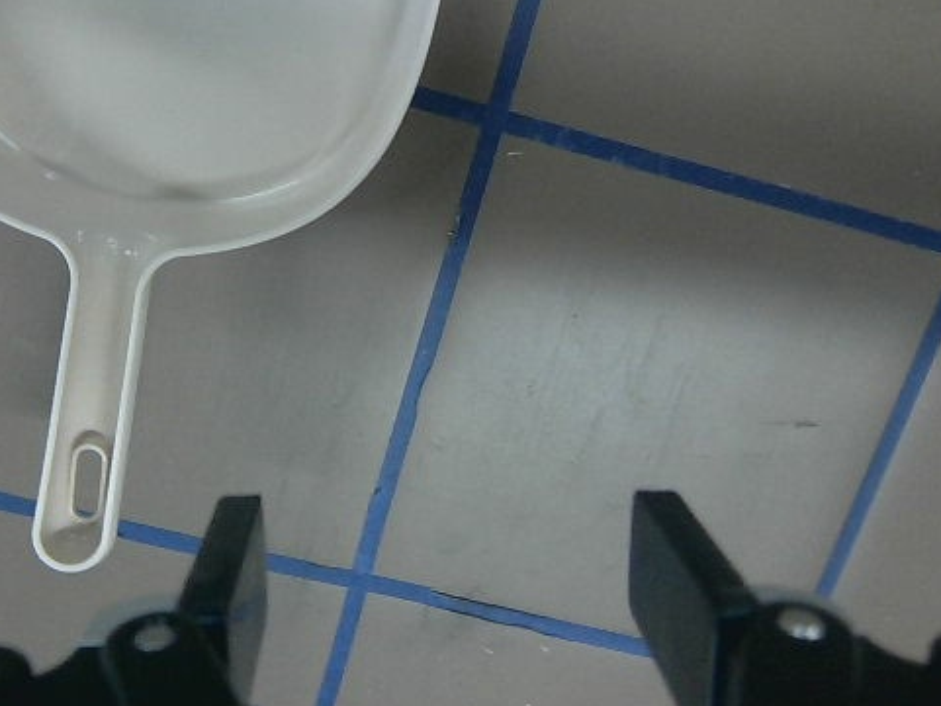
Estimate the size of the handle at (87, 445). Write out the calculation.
Actual size ≈ 12.8 cm
Edge pixels: (73, 570), (111, 242)
Size in the image = √((111 - 73)² + (570 - 242)²) = 330 px
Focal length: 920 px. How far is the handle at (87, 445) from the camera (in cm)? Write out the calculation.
Distance from the camera = focal length · actual size / size in the image = 920 · 12.8 / 330 = 35.7 cm
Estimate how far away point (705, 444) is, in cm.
45.4
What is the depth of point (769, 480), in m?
0.459
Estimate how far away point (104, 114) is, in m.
0.401
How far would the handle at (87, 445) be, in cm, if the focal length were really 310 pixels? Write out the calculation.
Distance from the camera = focal length · actual size / size in the image = 310 · 12.8 / 330 = 12.0 cm
